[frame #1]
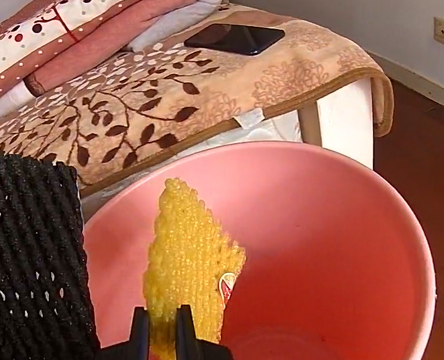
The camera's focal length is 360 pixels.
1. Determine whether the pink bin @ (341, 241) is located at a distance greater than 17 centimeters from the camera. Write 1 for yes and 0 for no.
1
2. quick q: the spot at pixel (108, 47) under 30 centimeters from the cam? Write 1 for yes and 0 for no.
0
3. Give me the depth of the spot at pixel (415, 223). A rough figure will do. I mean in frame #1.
Approx. 17 centimeters.
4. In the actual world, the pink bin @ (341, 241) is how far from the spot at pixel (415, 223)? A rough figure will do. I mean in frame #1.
Approx. 9 centimeters.
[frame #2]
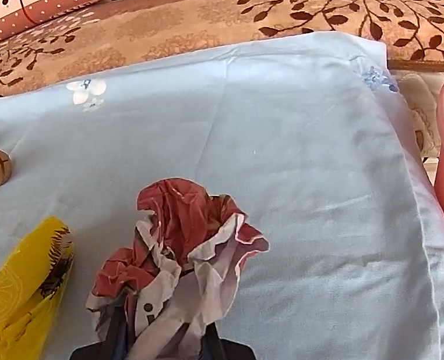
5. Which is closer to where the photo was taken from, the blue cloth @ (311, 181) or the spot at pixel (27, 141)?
The blue cloth @ (311, 181).
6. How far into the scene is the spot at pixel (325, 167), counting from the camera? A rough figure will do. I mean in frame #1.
Approx. 23 centimeters.
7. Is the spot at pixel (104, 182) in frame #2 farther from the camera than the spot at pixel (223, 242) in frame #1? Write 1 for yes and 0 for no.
1
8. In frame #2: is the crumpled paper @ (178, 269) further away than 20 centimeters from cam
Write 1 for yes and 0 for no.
0
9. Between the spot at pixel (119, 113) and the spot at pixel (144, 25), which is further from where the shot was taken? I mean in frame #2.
The spot at pixel (144, 25).
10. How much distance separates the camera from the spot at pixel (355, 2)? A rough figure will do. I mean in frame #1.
Approx. 134 centimeters.
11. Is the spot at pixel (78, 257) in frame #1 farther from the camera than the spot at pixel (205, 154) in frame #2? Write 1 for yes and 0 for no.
0
